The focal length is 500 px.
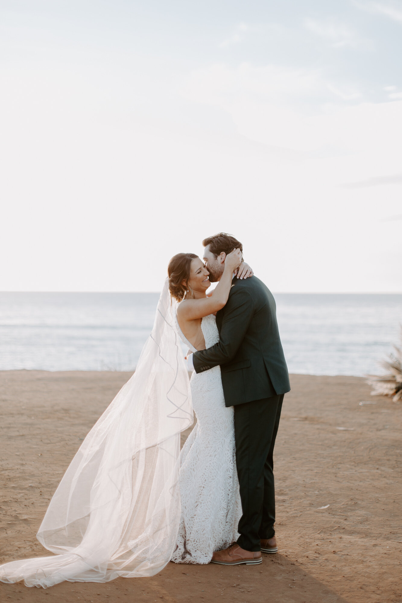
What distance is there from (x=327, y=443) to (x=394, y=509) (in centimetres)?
231

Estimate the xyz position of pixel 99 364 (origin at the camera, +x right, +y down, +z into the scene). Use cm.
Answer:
(-494, 304, 2447)

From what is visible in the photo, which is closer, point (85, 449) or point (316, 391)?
point (85, 449)

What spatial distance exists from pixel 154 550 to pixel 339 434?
15.3 ft

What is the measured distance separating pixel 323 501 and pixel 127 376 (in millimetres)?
8448

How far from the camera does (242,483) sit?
3.67 metres

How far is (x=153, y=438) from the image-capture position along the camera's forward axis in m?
3.75

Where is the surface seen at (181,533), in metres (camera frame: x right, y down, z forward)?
(-0.14, 1.71, 3.71)

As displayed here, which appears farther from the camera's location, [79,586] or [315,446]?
[315,446]

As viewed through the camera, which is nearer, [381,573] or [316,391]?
[381,573]

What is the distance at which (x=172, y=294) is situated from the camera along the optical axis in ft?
13.0

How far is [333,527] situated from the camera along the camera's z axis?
438 cm

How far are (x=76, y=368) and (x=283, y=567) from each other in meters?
18.8

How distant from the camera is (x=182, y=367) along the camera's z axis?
388 centimetres

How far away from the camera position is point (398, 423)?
8.30m

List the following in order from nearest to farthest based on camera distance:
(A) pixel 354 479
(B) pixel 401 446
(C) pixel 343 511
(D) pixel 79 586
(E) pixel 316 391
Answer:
(D) pixel 79 586
(C) pixel 343 511
(A) pixel 354 479
(B) pixel 401 446
(E) pixel 316 391

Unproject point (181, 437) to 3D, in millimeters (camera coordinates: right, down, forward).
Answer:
(-269, 1892, 7016)

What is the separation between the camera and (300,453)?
21.8 ft

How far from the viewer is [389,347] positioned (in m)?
32.7

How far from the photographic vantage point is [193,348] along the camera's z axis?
155 inches

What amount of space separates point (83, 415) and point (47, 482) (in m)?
3.21

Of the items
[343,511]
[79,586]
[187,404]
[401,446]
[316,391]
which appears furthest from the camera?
[316,391]

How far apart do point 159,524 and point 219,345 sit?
134 cm
